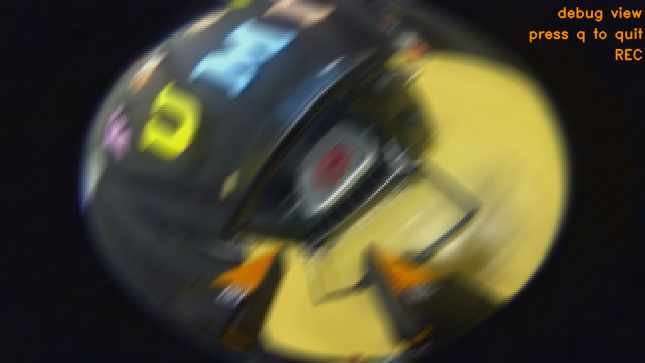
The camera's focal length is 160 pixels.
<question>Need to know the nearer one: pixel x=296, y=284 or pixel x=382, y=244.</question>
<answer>Pixel x=382, y=244.</answer>
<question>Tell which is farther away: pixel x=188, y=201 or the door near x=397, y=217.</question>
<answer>Pixel x=188, y=201.</answer>
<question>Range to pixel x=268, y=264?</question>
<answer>0.107 m.</answer>
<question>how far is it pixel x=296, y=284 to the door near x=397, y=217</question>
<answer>0.235 m.</answer>
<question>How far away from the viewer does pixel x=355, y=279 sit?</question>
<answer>0.195 m.</answer>
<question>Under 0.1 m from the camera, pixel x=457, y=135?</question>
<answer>No.</answer>
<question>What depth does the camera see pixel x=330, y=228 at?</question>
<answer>0.223 m.</answer>
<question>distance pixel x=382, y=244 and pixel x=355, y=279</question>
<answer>0.073 m.</answer>
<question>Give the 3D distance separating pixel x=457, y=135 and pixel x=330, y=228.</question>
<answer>0.271 m.</answer>
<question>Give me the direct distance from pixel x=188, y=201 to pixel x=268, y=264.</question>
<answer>0.793 m.</answer>
